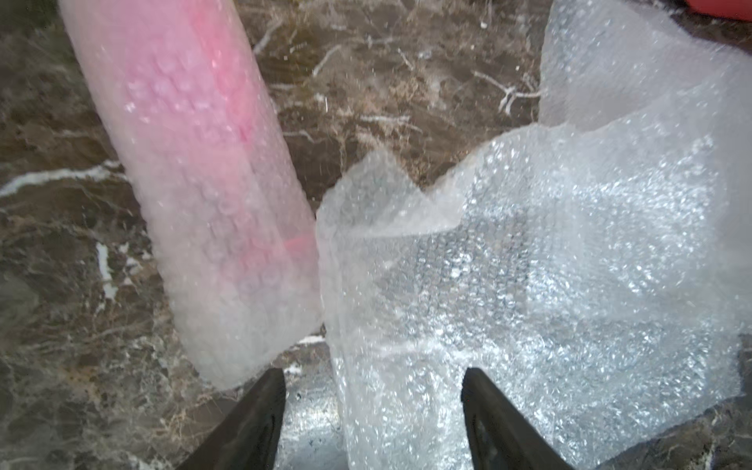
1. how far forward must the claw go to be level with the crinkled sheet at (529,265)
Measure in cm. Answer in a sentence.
Counting only the direction the gripper points, the crinkled sheet at (529,265) is ahead of the jaw tips by 15.0 cm.
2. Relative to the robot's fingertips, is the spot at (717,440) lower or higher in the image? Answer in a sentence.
The spot at (717,440) is lower in the image.
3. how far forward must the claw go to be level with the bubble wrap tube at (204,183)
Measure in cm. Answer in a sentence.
Counting only the direction the gripper points, the bubble wrap tube at (204,183) is ahead of the jaw tips by 6.6 cm.
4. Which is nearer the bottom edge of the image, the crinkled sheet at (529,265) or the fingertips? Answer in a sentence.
The fingertips are nearer the bottom of the image than the crinkled sheet at (529,265).
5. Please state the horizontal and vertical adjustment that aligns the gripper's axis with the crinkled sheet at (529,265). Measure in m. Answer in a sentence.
In the gripper's own frame, pointing the fingers straight at the crinkled sheet at (529,265) calls for a shift of 0.151 m right and 0.051 m down.
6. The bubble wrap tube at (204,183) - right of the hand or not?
no
